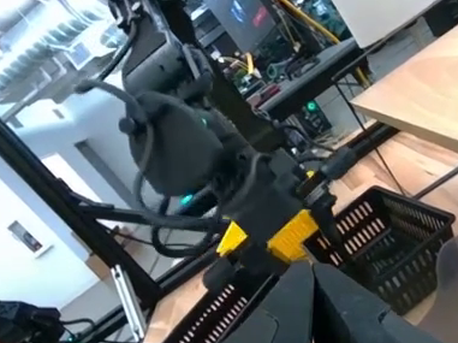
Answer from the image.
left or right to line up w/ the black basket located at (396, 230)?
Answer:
I'd say right.
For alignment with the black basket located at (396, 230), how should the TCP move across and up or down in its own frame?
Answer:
Move 127 mm right and 130 mm down.
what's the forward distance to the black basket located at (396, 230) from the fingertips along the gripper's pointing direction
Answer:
About 322 mm, forward only.
